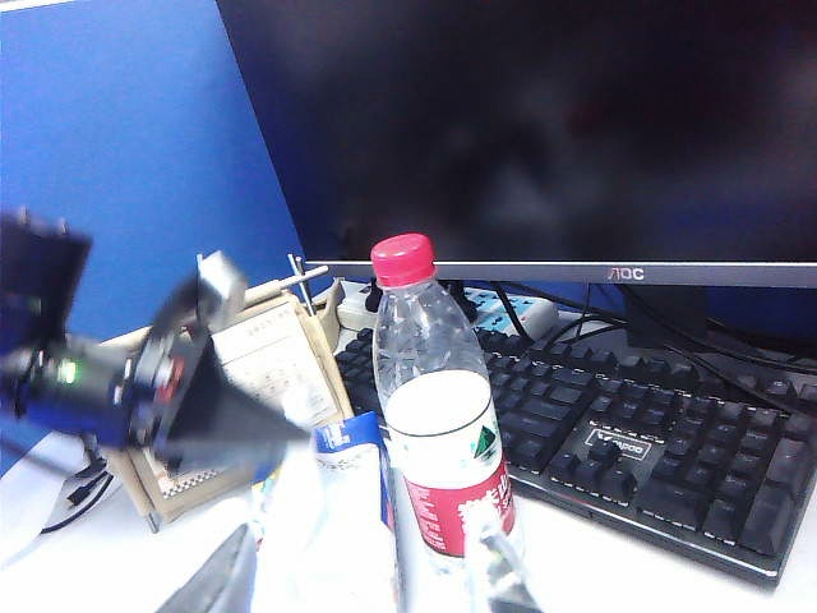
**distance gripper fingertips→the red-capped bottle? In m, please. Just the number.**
0.21

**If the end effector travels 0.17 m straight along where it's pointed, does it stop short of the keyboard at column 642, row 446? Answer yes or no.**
yes

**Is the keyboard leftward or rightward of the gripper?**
right

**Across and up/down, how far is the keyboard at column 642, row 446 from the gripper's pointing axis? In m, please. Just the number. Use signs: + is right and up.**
0.16, -0.21

